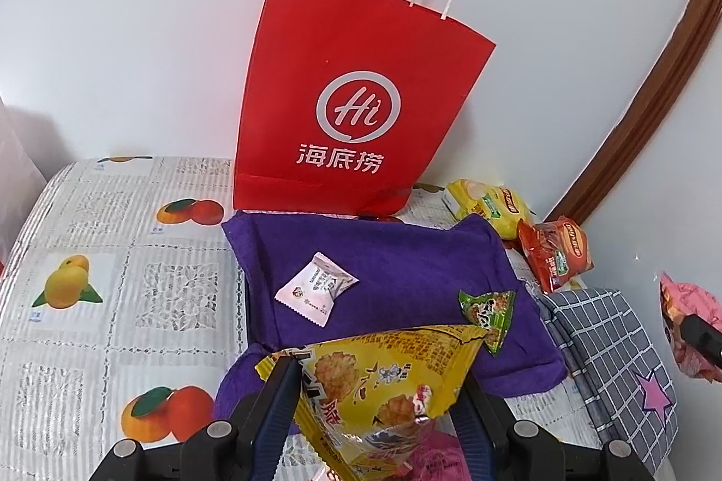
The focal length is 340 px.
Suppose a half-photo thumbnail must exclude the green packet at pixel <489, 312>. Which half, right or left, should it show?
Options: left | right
left
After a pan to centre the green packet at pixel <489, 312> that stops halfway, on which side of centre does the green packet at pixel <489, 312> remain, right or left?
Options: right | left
right
